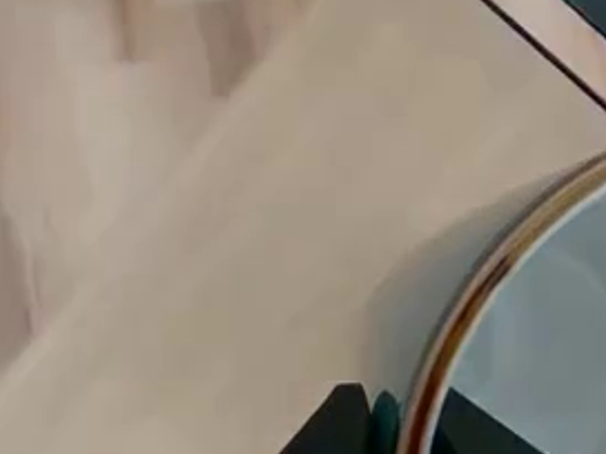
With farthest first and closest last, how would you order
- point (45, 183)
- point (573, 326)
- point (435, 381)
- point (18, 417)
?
1. point (45, 183)
2. point (18, 417)
3. point (573, 326)
4. point (435, 381)

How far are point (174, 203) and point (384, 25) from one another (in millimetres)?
91

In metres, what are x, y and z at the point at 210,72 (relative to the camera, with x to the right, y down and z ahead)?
(-0.047, -0.079, 0.385)

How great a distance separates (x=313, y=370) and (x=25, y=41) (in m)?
0.243

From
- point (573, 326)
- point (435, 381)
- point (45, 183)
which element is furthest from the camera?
point (45, 183)

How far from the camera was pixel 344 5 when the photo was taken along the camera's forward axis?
0.809 ft

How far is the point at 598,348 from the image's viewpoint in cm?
16.0

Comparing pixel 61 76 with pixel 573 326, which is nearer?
pixel 573 326

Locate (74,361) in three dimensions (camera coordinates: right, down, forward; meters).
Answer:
(-0.072, 0.043, 0.229)

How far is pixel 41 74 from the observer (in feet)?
1.232

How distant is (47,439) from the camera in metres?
0.227

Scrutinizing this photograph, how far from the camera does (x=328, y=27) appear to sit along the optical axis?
246 millimetres

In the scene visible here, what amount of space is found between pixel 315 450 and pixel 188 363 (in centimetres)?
16.0

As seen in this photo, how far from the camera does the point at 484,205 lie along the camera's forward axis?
0.806 feet

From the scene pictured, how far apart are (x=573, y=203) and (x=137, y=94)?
31.9 cm

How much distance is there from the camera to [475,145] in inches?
9.73

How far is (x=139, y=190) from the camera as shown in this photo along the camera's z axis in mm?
377

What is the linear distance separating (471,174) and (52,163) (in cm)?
22.4

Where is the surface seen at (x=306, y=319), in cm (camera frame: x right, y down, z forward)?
(0.1, 3.1, 23.8)

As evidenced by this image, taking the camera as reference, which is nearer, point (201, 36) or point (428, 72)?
point (428, 72)

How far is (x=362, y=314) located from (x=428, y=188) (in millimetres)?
48

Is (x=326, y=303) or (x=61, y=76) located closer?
(x=326, y=303)

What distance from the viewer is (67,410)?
0.749ft
